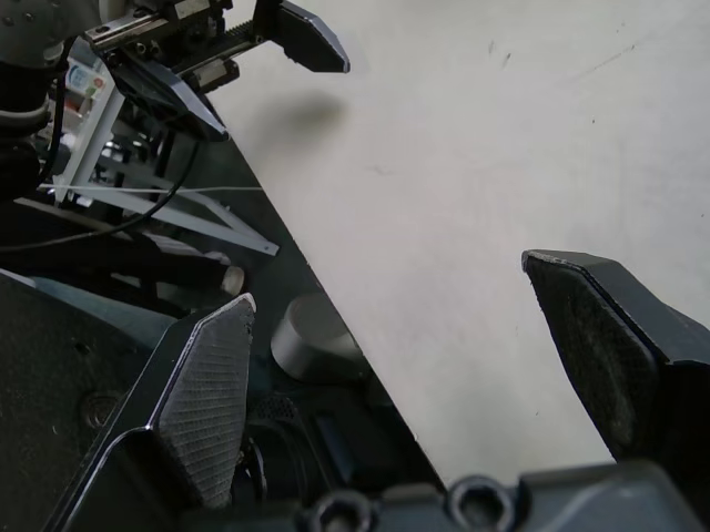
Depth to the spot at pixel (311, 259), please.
That's 22.8 cm.
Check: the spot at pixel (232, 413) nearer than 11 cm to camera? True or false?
True.
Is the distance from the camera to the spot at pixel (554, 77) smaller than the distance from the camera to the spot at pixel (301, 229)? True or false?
True.
